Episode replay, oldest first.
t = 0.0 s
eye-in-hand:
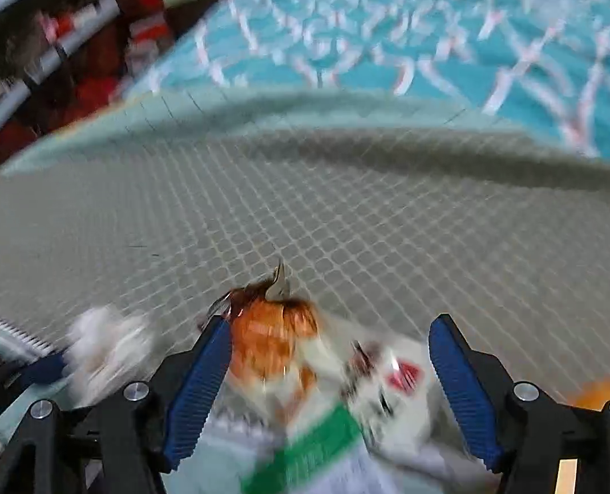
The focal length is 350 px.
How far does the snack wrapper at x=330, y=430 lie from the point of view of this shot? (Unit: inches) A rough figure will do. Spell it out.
Six inches.
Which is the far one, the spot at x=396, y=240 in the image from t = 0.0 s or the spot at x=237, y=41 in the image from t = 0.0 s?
The spot at x=237, y=41 in the image from t = 0.0 s.
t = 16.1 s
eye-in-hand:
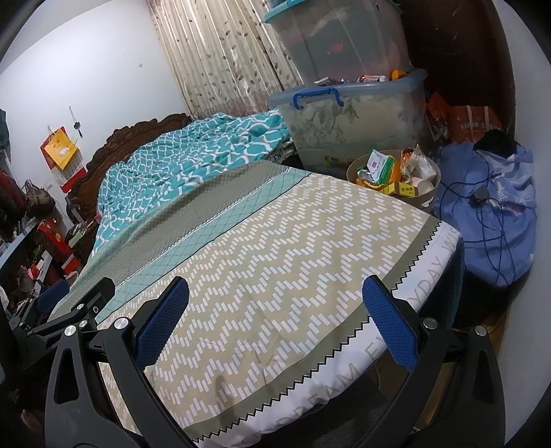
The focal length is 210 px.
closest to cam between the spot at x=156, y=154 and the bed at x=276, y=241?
The bed at x=276, y=241.
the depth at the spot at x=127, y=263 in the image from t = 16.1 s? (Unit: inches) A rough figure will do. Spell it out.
Eighteen inches.
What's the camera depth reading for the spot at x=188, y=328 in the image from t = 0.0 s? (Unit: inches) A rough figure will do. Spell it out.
Eight inches.
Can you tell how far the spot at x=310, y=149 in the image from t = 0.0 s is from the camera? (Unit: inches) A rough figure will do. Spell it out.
Eleven inches.
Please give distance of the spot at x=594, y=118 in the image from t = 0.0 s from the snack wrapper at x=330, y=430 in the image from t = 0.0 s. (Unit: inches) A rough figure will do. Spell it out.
Thirteen inches.
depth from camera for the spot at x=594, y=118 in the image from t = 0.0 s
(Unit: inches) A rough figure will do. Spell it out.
Nine inches.
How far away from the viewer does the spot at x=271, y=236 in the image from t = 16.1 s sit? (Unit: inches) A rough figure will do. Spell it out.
Thirteen inches.
